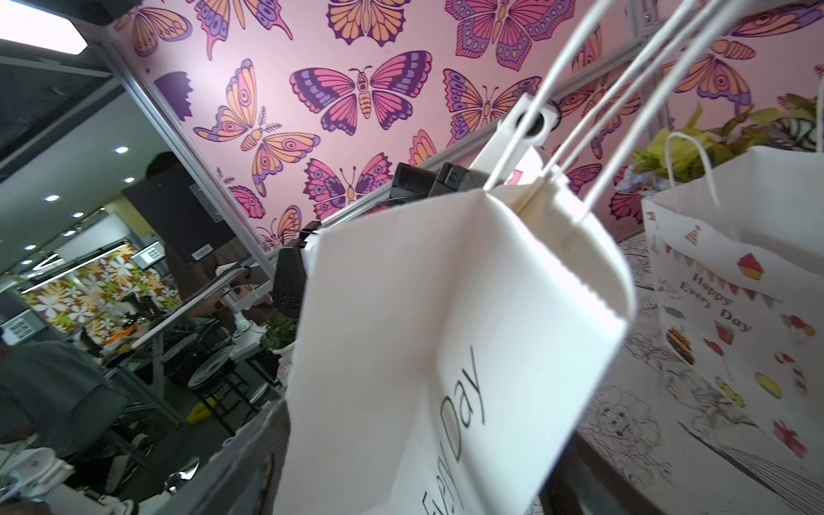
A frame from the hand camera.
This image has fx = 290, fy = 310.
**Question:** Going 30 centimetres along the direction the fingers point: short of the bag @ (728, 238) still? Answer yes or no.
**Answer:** No.

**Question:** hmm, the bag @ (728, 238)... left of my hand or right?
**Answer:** Right.

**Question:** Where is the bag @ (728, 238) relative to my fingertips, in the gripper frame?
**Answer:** Right: 32.1 centimetres, down: 3.0 centimetres and forward: 20.4 centimetres.

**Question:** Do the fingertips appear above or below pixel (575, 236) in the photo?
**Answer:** Below.

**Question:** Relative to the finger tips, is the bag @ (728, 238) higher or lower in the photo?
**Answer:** Higher.

